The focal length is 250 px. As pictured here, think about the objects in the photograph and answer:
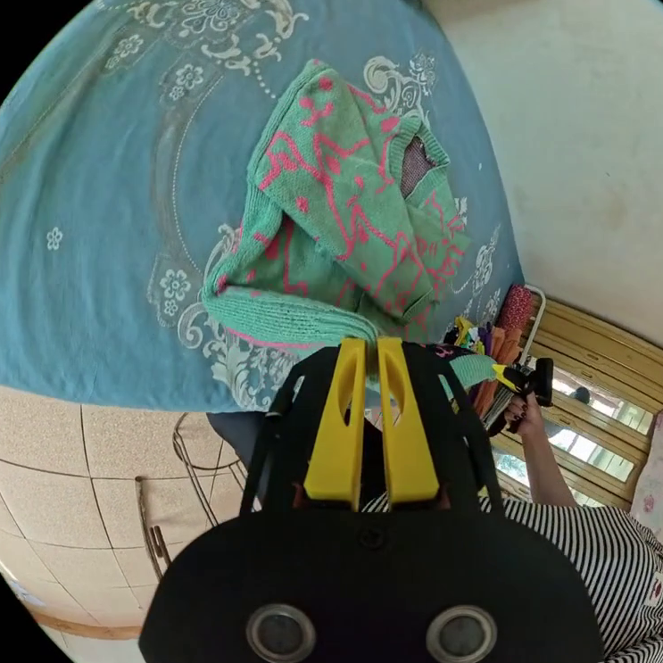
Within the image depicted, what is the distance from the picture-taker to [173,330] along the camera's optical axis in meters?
0.317

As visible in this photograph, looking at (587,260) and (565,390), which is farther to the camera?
(565,390)

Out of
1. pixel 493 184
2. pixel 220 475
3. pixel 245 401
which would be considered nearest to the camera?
pixel 245 401

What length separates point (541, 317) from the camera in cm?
147.7

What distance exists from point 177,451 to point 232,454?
12.00 inches

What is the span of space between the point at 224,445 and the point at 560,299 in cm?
248.0

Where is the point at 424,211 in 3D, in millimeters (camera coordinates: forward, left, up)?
(502, -199, 272)

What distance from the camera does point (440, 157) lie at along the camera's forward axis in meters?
0.467

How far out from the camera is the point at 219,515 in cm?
127.3

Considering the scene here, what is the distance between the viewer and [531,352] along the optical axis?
5.016ft

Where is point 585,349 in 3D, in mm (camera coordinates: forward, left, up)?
(1218, -1855, -99)

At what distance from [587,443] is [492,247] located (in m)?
1.716

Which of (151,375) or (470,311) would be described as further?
(470,311)

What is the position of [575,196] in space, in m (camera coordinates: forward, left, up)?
(0.585, -0.915, 0.560)

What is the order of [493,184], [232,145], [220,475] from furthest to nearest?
[220,475], [493,184], [232,145]

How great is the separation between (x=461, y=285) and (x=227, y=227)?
834mm

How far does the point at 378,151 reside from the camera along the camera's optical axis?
376mm

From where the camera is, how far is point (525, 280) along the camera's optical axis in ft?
5.026

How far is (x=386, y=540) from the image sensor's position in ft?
0.140

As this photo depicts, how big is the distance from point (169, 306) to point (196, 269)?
0.197 ft

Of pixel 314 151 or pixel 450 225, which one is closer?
pixel 314 151

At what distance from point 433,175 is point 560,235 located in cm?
96.6

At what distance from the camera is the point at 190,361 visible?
0.346 m
